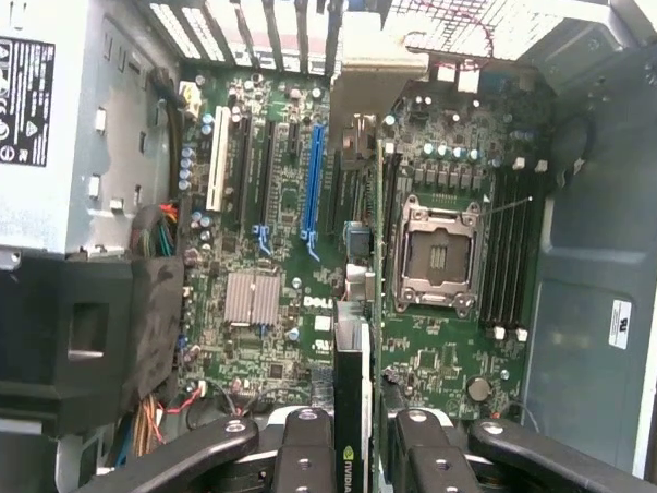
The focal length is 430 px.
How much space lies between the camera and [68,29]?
0.224 meters

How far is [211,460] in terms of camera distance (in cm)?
8.7

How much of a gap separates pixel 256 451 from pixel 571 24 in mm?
301

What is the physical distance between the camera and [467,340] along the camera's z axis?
0.381 m

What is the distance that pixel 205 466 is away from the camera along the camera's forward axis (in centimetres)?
8.6

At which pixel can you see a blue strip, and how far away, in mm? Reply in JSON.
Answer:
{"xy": [311, 183], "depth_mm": 367}

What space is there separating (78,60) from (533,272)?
0.371 m

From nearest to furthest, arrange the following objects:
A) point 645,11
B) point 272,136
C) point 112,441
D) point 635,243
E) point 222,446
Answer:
point 222,446 → point 645,11 → point 635,243 → point 112,441 → point 272,136

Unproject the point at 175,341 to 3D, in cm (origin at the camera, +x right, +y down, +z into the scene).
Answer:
(-12.3, 7.7, 34.7)

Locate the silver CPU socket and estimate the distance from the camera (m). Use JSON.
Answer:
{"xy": [440, 255], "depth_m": 0.376}

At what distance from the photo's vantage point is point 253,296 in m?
0.368

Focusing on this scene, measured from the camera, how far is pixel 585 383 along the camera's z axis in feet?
0.978

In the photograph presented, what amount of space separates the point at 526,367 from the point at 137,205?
352 millimetres

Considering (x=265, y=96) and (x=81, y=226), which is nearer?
(x=81, y=226)

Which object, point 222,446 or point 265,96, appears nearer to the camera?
point 222,446

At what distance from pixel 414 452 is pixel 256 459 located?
0.112 ft

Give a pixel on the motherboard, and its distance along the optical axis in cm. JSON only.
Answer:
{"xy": [259, 353], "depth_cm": 37.5}

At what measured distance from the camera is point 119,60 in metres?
0.264

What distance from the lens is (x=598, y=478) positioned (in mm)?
80

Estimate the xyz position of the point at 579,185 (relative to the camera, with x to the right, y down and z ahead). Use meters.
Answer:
(0.199, -0.048, 0.336)

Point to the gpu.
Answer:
(362,386)
